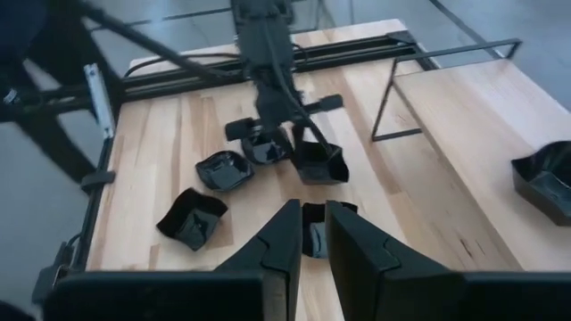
Q: Along the approach axis only, how far from the fingertips to the pointed black dish at (542, 170)? A rough figure will do.
A: 20cm along the approach axis.
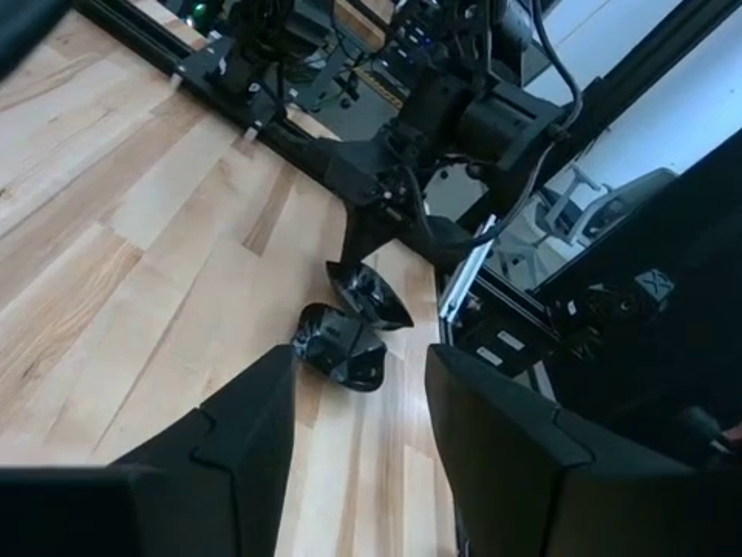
Q: Along the approach axis only, how far from the fingertips to the glossy black leaf-shaped plate at (337, 345)? A rough figure will do.
A: 28cm along the approach axis.
